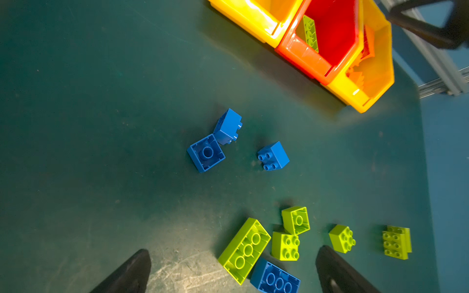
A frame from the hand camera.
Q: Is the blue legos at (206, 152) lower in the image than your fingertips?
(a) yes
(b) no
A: (b) no
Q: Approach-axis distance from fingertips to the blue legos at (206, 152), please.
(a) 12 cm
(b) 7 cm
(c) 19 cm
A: (a) 12 cm
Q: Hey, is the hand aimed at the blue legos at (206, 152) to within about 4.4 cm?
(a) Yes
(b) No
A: (a) Yes
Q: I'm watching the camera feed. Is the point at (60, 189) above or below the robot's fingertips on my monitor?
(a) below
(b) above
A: (b) above
